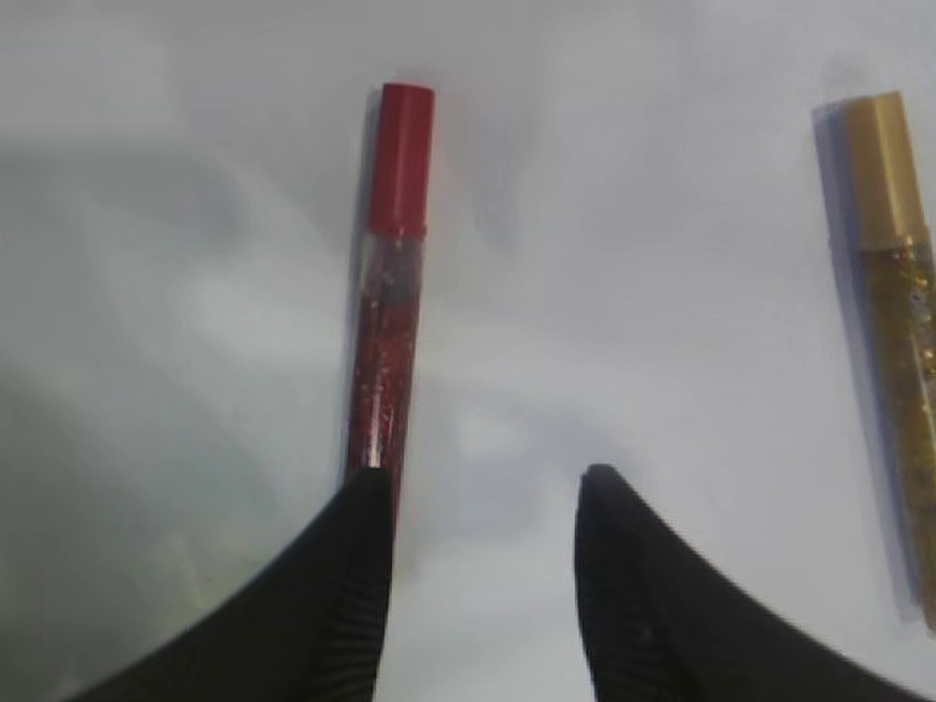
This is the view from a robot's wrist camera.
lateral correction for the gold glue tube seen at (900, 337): Right
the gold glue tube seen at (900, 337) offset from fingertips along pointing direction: 2.0 in
